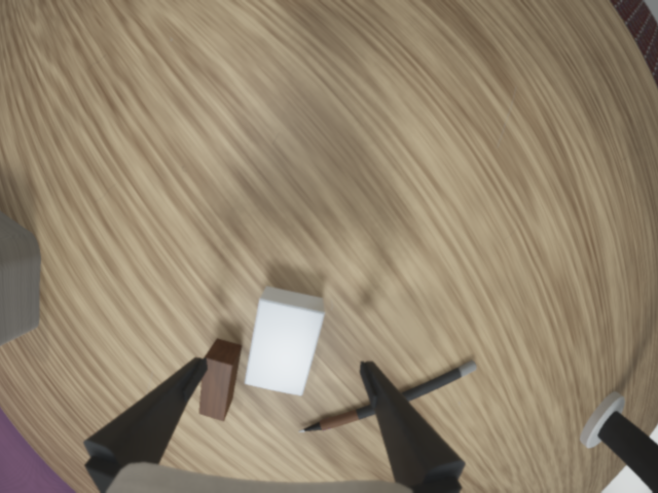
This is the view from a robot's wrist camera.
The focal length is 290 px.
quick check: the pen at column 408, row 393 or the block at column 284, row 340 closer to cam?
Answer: The nearer one is the block.
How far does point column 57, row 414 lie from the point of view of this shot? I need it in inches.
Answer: 7.1in from the camera.
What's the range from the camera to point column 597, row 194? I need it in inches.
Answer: I'd estimate 7.4in.
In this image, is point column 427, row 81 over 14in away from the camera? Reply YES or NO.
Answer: NO
